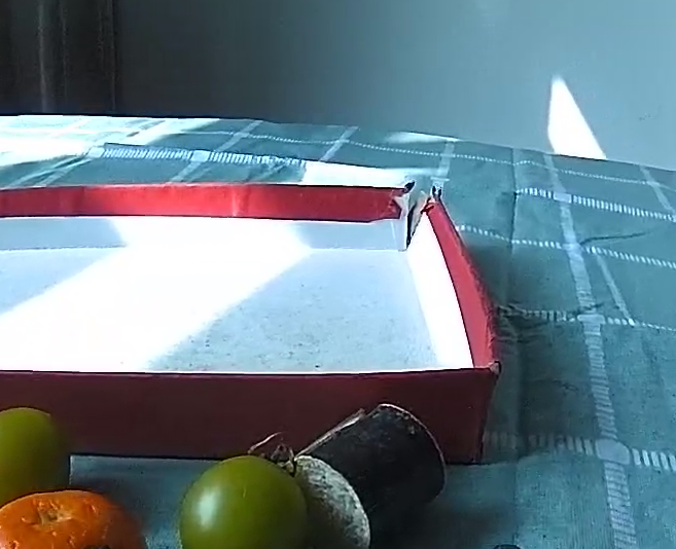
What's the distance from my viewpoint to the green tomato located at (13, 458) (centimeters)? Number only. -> 19.6
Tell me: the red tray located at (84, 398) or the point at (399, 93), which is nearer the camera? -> red tray located at (84, 398)
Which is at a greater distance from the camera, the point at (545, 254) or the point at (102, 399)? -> point at (545, 254)
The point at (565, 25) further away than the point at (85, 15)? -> no
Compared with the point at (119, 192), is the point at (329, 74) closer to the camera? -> no
